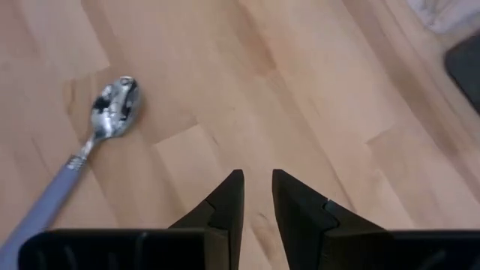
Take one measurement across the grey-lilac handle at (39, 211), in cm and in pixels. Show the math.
True size ≈ 1.8 cm
Edges: (32, 206), (52, 221)
Size in pixels = sqrt((52 - 32)^2 + (221 - 206)^2) = 25 px
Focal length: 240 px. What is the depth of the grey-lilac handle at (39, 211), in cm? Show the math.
Distance = focal length * true size / size in pixels = 240 * 1.8 / 25 = 17.3 cm
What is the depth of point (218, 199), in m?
0.074
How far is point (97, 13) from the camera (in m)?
0.217
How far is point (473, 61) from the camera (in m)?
0.246
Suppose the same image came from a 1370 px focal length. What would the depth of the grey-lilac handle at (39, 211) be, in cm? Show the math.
Distance = focal length * true size / size in pixels = 1370 * 1.8 / 25 = 98.6 cm
